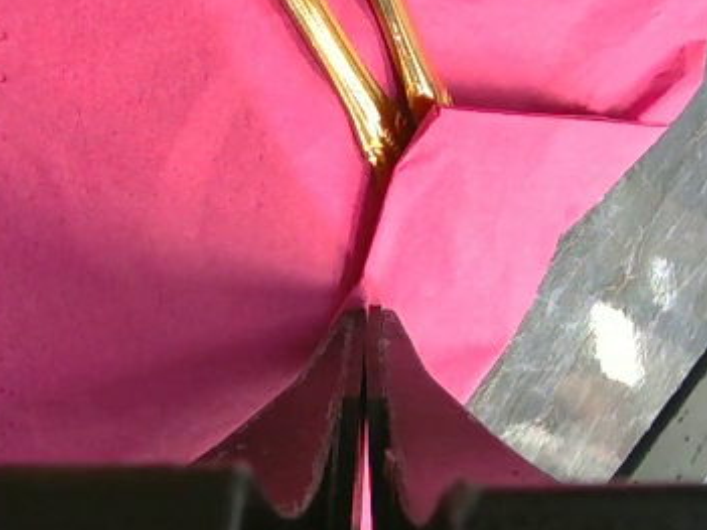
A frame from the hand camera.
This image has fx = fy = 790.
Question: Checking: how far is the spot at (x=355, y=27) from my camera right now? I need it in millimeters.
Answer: 117

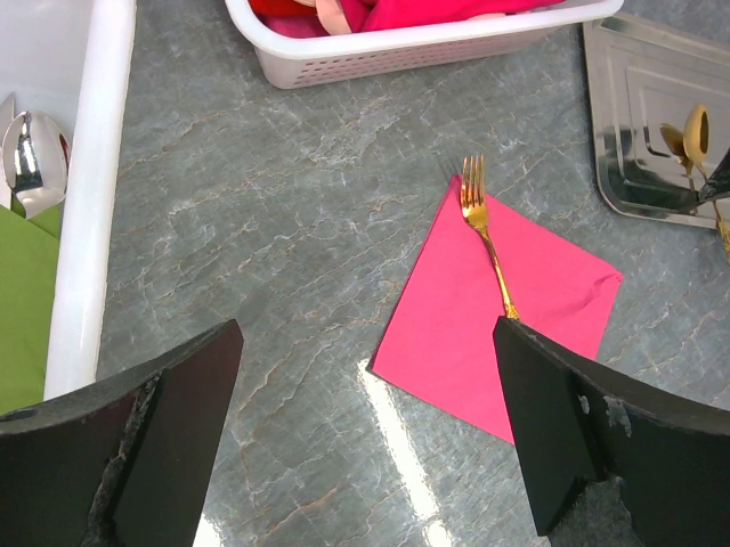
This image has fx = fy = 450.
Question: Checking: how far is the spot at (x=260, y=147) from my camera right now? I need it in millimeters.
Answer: 368

